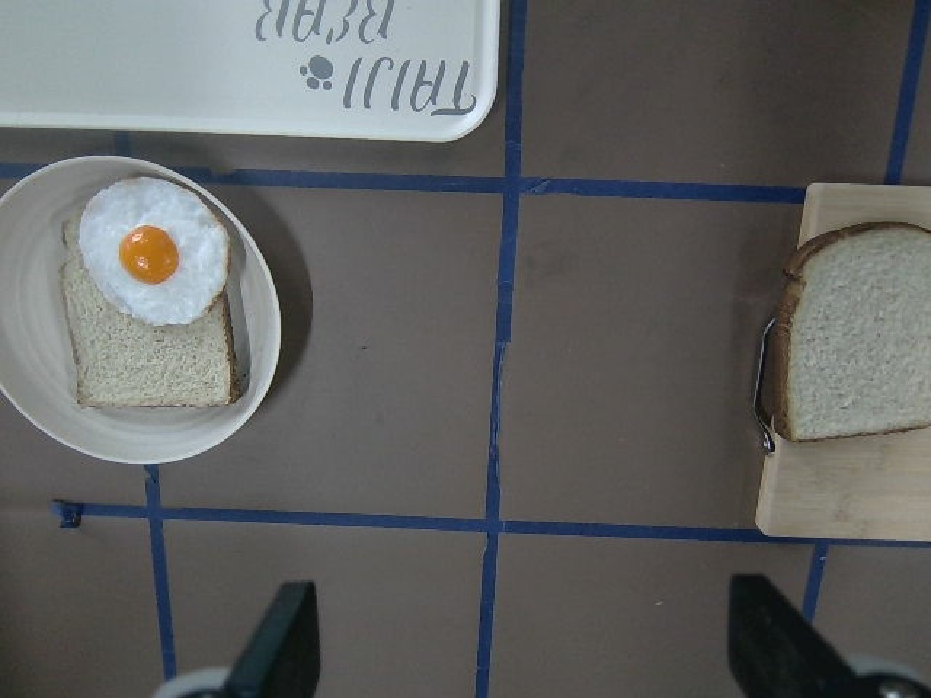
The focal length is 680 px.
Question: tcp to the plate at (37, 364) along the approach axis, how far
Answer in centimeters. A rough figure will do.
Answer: The approach-axis offset between the TCP and the plate at (37, 364) is 29 cm.

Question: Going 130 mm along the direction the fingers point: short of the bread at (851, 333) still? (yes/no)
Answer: yes

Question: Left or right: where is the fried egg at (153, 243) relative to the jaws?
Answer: Horizontally, the fried egg at (153, 243) is offset from the gripper to the left.

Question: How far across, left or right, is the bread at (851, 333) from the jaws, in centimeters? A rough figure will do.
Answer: The TCP must translate sideways to align with the bread at (851, 333), by 23 cm to the right.

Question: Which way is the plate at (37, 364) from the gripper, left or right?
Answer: The lateral correction needed for the plate at (37, 364) is to the left.

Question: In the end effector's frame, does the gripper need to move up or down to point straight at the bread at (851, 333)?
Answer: In the gripper frame, pointing straight at the bread at (851, 333) requires the gripper to move up.

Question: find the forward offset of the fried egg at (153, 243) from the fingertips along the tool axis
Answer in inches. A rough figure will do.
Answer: Ignoring sideways offset, the fried egg at (153, 243) is ahead of the fingertips along the gripper's pointing direction by 10 in.

